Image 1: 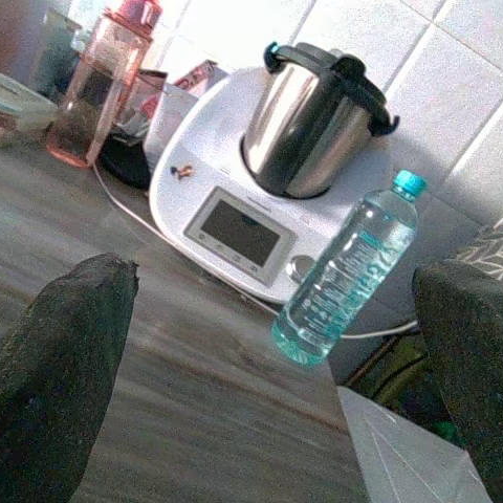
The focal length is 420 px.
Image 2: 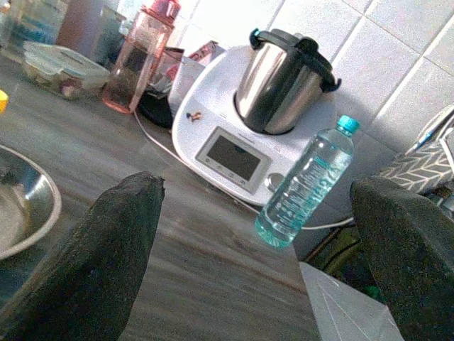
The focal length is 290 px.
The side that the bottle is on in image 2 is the right.
